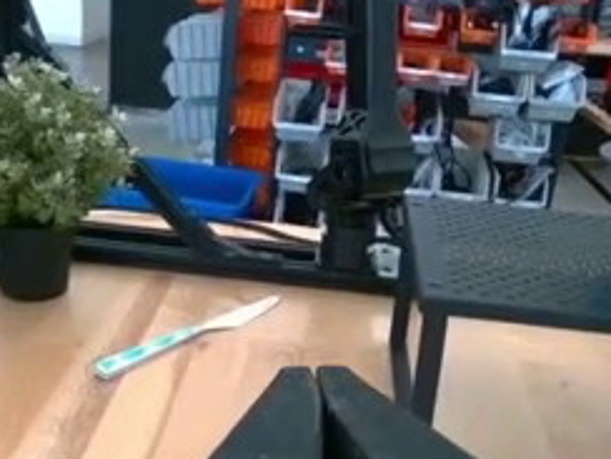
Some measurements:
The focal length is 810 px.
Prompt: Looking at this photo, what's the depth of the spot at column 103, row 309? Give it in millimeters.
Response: 742 millimeters

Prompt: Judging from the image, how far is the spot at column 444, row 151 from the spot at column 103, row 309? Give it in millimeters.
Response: 1918 millimeters

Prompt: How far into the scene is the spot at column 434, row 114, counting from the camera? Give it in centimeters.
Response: 251.1 centimeters

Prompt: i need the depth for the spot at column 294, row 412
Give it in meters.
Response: 0.088 meters

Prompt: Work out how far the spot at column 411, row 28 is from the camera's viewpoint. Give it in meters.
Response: 2.430 meters

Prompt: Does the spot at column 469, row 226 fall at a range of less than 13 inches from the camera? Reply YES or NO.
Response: NO

